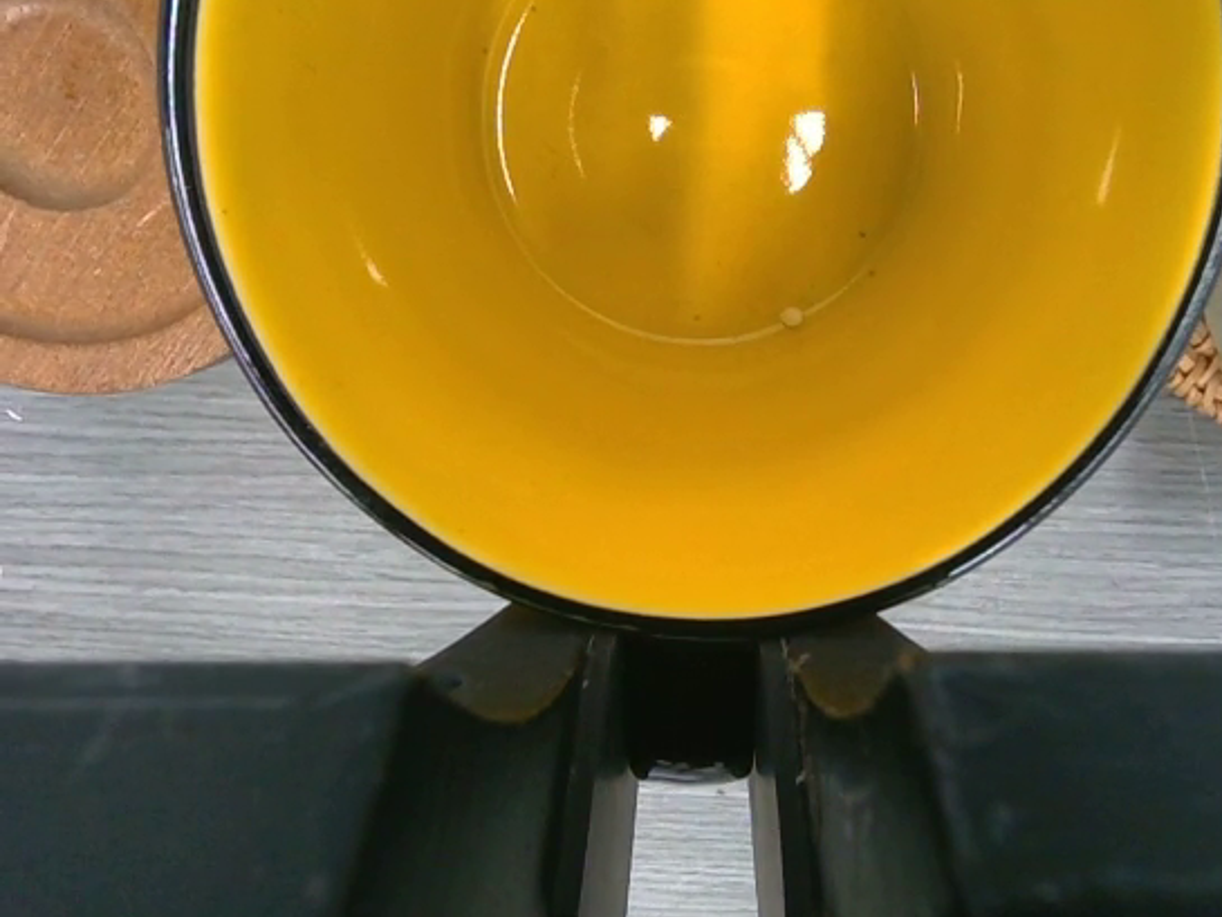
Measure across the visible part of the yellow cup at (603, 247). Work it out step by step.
Physical span: about 8.6 cm
Edge pixels: (191, 247), (1220, 247)
Span in pixels = 1220 - 191 = 1029 px
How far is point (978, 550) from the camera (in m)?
0.081
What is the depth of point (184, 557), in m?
0.185
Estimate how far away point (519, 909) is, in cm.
6.9
